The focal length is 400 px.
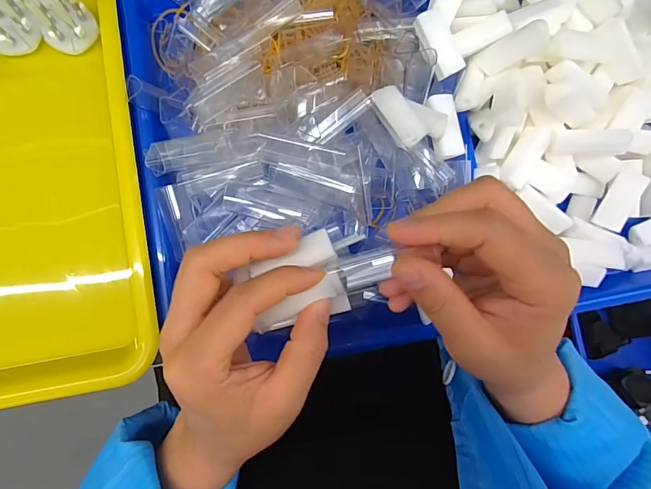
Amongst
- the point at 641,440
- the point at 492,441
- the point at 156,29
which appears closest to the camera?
the point at 492,441

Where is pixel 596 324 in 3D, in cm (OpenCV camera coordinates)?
(40.7, 11.8, 65.3)

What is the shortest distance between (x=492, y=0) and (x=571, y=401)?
267mm

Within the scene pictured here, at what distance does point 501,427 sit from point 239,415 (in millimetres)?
144

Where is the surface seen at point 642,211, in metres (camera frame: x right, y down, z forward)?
(0.248, -0.028, 0.337)

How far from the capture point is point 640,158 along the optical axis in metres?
0.330

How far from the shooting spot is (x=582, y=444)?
24.1cm

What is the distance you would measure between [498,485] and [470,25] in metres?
0.282

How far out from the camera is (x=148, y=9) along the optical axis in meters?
0.301

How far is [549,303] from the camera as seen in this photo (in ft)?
0.598

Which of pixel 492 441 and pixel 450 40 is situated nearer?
pixel 492 441

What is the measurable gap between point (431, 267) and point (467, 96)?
165 millimetres

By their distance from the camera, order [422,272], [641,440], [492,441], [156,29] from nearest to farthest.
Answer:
[422,272], [492,441], [641,440], [156,29]

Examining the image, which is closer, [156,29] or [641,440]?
[641,440]

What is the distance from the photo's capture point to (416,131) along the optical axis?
0.885ft

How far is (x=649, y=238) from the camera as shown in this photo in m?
0.351

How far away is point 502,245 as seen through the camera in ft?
0.572

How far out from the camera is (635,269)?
14.04 inches

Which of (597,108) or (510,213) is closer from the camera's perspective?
(510,213)

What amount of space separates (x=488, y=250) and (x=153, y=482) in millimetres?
210

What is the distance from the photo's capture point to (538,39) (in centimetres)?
27.9

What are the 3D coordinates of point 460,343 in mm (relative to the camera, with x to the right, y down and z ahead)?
(63, 46, 198)

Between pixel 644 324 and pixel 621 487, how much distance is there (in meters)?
0.531
